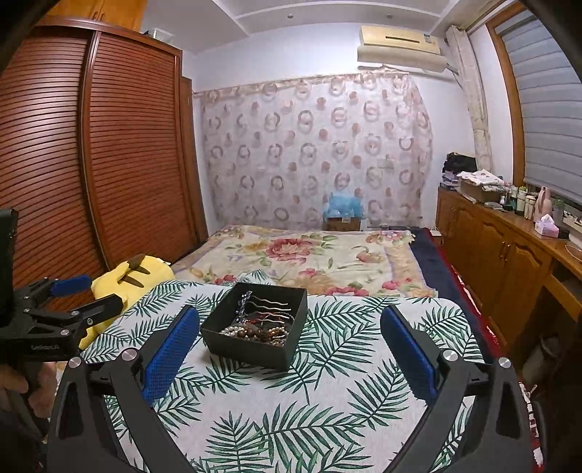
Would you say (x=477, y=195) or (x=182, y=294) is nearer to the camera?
(x=182, y=294)

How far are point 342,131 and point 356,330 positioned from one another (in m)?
1.97

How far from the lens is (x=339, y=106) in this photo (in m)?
1.76

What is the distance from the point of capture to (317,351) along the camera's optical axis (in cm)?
29.9

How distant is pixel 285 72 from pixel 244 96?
18.81 inches

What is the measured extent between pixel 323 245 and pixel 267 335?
3.383 ft

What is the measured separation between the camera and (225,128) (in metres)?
2.02

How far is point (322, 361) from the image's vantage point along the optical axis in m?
0.28

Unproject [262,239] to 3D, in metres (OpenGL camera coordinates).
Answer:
(-0.177, 0.041, -1.459)

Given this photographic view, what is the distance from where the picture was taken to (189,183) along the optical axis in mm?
1346

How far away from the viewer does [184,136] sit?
1238mm

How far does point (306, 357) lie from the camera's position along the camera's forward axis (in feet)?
0.95

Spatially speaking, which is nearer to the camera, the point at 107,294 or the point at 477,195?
the point at 107,294

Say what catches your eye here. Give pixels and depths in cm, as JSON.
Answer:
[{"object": "box", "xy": [251, 347], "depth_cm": 26.1}]

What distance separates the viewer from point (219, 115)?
1970mm

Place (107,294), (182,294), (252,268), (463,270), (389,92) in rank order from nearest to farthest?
1. (182,294)
2. (107,294)
3. (252,268)
4. (463,270)
5. (389,92)

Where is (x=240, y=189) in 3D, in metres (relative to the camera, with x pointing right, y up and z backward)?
(-0.510, 0.581, -2.250)

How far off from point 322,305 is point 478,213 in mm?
1525
